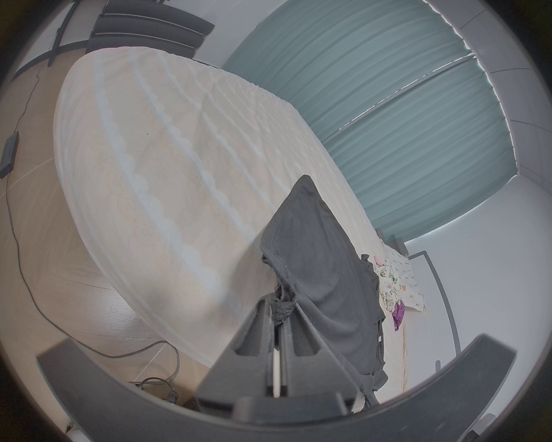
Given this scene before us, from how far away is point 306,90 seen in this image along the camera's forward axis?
1265 millimetres

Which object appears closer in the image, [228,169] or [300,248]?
[228,169]

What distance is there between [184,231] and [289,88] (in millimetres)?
1920

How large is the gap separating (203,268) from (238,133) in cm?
26.1

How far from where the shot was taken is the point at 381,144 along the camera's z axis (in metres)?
1.24

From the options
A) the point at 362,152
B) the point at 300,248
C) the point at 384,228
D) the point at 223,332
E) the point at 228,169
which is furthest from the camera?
the point at 384,228

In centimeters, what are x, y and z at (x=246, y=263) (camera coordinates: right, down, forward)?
(-3.2, 4.8, 16.5)

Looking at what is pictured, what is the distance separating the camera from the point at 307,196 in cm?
36.5

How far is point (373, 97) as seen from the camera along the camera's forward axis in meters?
1.04

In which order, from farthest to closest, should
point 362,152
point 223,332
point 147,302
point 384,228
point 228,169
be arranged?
1. point 384,228
2. point 362,152
3. point 228,169
4. point 223,332
5. point 147,302

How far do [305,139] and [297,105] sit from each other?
42.54 inches

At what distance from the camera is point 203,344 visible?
10.3 cm

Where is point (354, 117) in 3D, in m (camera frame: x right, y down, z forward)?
(0.808, -1.057, 1.226)

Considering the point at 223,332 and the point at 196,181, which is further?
the point at 196,181

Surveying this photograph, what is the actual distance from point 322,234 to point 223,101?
399 mm

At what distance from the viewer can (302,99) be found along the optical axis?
1.34 meters

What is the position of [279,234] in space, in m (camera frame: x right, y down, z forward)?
(0.007, 0.020, 0.228)

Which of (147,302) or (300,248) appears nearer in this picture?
(147,302)

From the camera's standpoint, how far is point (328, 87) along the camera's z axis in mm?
1165

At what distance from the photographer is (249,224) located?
19.6 centimetres

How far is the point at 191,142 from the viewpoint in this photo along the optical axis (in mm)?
169

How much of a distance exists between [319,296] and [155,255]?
221 mm

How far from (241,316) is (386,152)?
1830 millimetres
